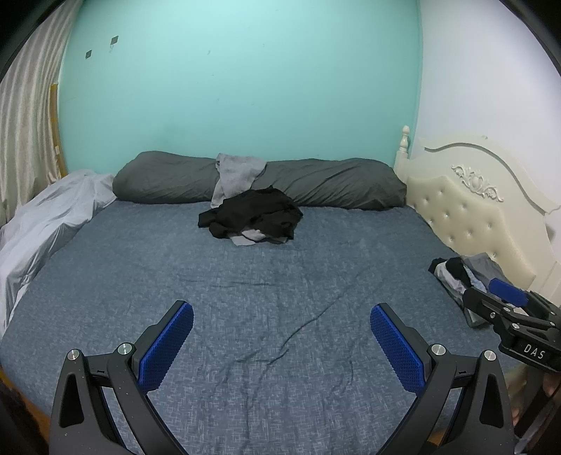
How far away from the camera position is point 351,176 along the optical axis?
1.178 meters

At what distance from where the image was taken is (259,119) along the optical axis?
1.176m

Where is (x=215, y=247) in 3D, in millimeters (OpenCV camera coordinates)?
(-253, 34, 808)

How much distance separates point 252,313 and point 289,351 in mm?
151

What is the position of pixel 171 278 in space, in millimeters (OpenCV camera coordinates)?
(-358, 131, 630)

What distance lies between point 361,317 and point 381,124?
4.276 ft

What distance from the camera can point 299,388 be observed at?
39.4 centimetres

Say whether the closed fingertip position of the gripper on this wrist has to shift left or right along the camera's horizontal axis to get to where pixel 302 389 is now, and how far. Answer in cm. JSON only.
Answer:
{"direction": "right", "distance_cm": 4.7}

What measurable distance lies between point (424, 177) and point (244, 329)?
1.307 m

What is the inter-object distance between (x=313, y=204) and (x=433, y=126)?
3.352 ft

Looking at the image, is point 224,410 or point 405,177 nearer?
point 224,410

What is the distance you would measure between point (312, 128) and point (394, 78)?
75.3 cm

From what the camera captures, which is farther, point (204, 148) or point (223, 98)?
point (204, 148)

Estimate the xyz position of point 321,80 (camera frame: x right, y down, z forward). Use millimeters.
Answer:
(252, -993, 1062)

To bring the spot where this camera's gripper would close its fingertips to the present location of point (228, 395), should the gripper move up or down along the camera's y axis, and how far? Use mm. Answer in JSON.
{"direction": "down", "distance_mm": 301}

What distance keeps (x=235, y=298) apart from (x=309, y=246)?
0.398 meters

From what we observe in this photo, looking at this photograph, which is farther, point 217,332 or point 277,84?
point 277,84

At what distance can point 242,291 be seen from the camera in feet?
2.086

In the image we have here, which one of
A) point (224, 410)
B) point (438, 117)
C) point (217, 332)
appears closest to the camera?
point (224, 410)

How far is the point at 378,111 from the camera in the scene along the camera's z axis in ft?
3.863

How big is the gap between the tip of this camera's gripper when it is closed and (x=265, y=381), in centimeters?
40.2

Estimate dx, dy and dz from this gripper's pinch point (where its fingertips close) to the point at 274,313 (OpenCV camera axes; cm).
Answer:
(-2.0, 17.5, 45.1)

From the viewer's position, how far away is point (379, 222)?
3.616 feet

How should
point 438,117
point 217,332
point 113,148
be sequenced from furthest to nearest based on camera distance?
point 113,148
point 438,117
point 217,332

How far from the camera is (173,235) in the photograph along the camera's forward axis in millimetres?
832

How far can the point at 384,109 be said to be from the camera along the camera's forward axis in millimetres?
1165

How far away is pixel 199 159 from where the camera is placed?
45.51 inches
